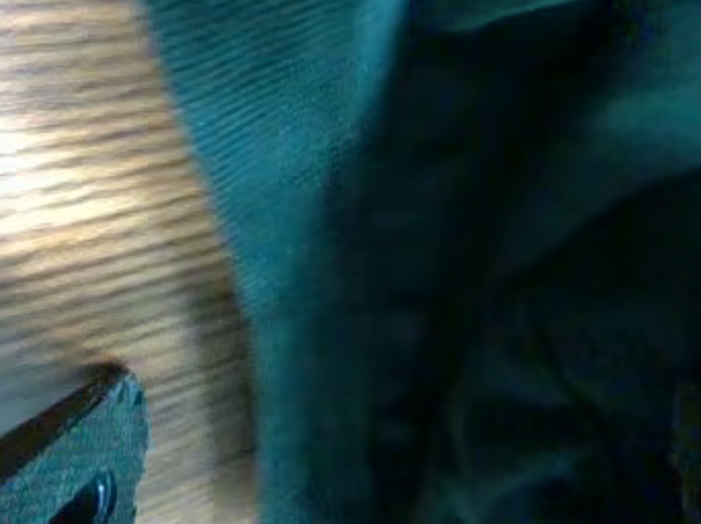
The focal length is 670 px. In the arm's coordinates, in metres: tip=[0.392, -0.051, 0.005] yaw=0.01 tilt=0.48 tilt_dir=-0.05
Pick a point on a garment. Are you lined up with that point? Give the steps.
Garment: at (548, 17)
Going straight down, the gripper lands at: (369, 346)
Gap right in the image ≈ 0.024 m
Gap up in the image ≈ 0.052 m
Image right, in the arm's axes = (cos(yaw), sin(yaw)) = (cos(0.01), sin(0.01)) = (1.000, 0.010)
Image up, in the arm's axes = (-sin(yaw), cos(yaw)) = (-0.010, 1.000)
Move = gap right × image right + gap up × image up = 0.024 × (1.000, 0.010) + 0.052 × (-0.010, 1.000) = (0.023, 0.052) m
Goal = tip + move = (0.392, -0.051) + (0.023, 0.052) = (0.415, 0.001) m
Length of the move = √(0.023² + 0.052²) = 0.057 m
Lined up (within 0.02 m)? 0.057 ≥ 0.02, so no
